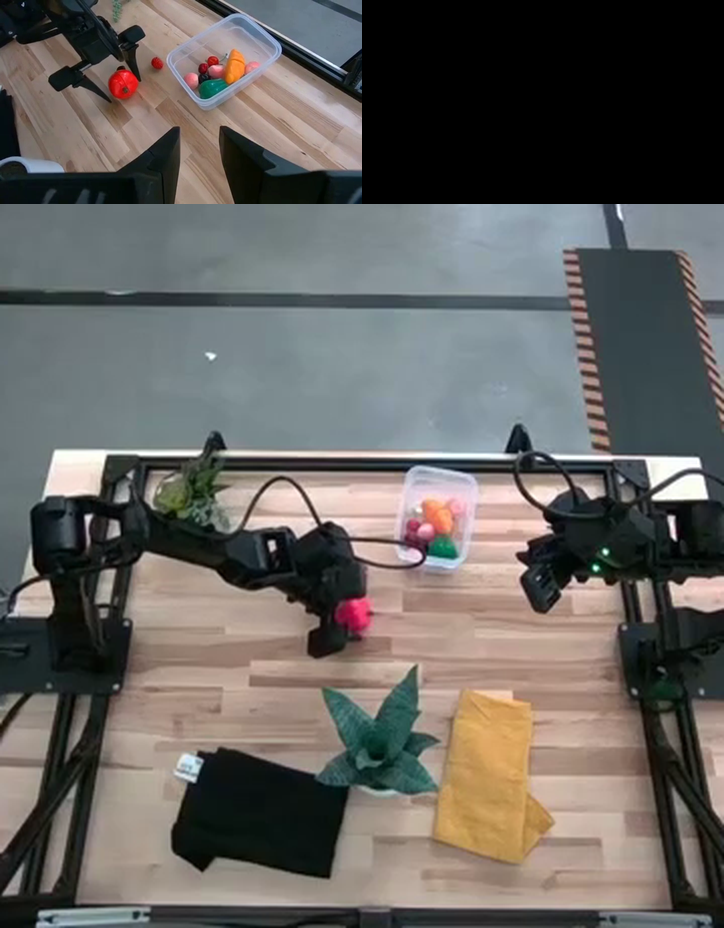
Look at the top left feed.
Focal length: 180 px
How far is the apple @ <123, 84> from me, looking through this camera (cm)?
About 36.5 cm
What lateral correction lines the TCP up with the small red raspberry @ <157, 63> (cm)?
7.2 cm left
Along the gripper's pointing direction, how far is the fingertip plane from the small red raspberry @ <157, 63> (cm)?
About 31.6 cm
Would the gripper have to move left or right to meet the apple @ <123, 84>?
Left
